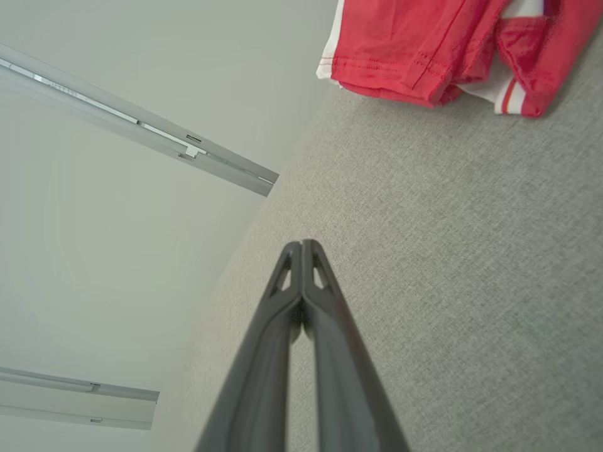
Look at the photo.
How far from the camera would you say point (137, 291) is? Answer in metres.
~0.924 m
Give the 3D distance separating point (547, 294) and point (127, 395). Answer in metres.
~1.414 m
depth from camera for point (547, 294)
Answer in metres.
~0.128 m
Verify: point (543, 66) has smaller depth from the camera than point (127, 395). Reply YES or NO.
YES
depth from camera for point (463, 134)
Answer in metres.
~0.185 m
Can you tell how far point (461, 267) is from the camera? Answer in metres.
~0.161 m
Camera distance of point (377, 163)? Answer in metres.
~0.246 m
